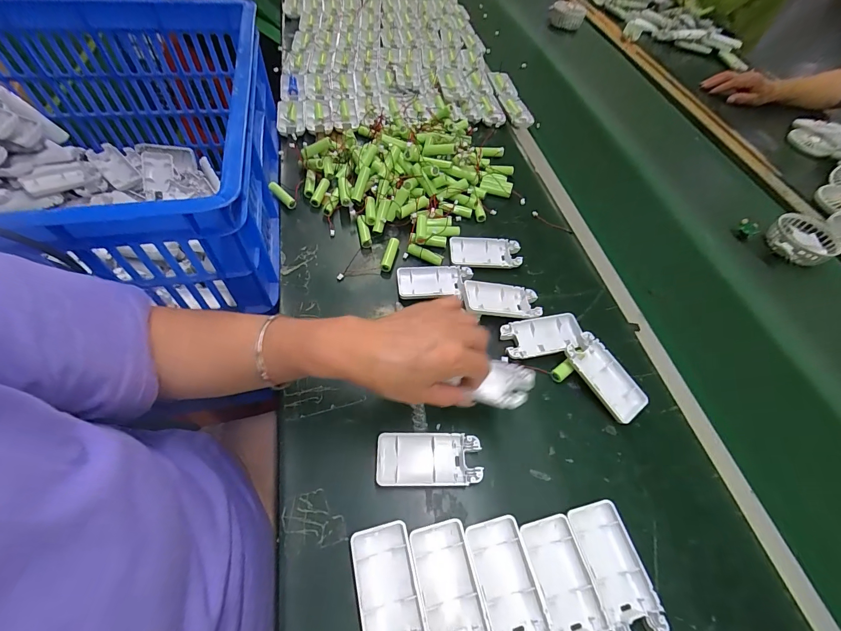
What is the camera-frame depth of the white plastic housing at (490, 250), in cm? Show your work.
Edge pixels: (449, 254), (522, 257)
Actual span parallel to the image plane ≈ 9.6 cm
Apparent span = √((522 - 449)² + (257 - 254)²) = 73 px
Focal length ≈ 360 px
Distance from the camera = focal length · actual span / apparent span = 360 · 9.6 / 73 = 47.3 cm
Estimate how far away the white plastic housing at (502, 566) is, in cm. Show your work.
Edge pixels: (489, 520), (521, 630)
Actual span parallel to the image plane ≈ 9.0 cm
Apparent span = √((521 - 489)² + (630 - 520)²) = 115 px
Distance from the camera = focal length · actual span / apparent span = 360 · 9.0 / 115 = 28.2 cm
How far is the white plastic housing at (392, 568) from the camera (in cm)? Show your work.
Edge pixels: (375, 526), (394, 630)
Actual span parallel to the image plane ≈ 8.1 cm
Apparent span = √((394 - 375)² + (630 - 526)²) = 106 px
Distance from the camera = focal length · actual span / apparent span = 360 · 8.1 / 106 = 27.5 cm
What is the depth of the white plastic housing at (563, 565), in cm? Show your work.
Edge pixels: (544, 518), (581, 630)
Actual span parallel to the image plane ≈ 9.4 cm
Apparent span = √((581 - 544)² + (630 - 518)²) = 118 px
Distance from the camera = focal length · actual span / apparent span = 360 · 9.4 / 118 = 28.7 cm
